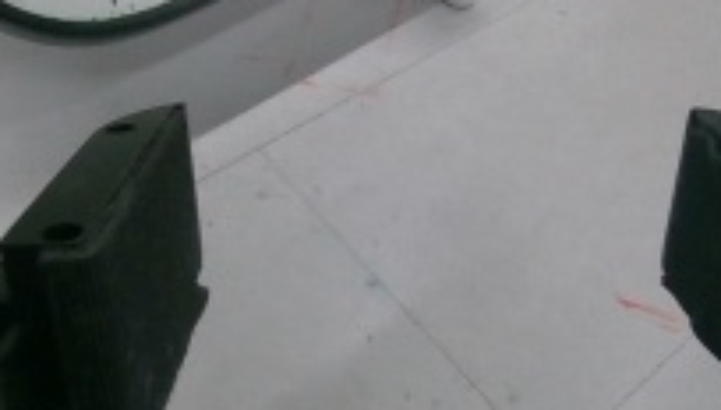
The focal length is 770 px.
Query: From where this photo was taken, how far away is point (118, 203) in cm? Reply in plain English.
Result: Maybe 8.5 centimeters.
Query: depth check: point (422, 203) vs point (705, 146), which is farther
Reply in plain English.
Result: Point (422, 203) is farther.
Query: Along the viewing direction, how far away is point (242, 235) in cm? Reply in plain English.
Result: 16.3 centimeters or so.
